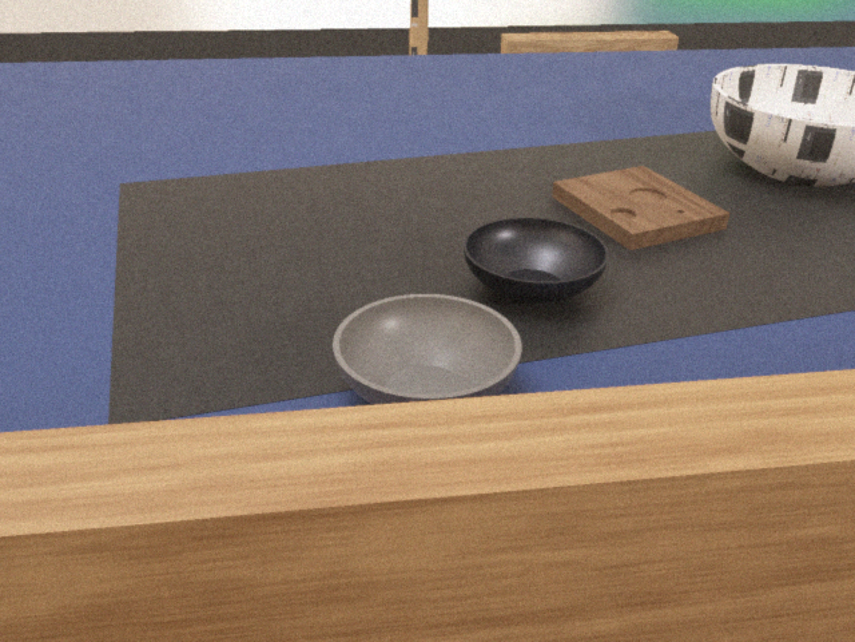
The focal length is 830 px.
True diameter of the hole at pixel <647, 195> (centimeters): 3 centimetres
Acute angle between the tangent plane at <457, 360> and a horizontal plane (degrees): 36°
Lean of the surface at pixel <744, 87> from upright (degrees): 10°
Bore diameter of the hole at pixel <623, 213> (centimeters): 2 centimetres
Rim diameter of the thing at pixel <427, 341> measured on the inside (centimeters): 10 centimetres
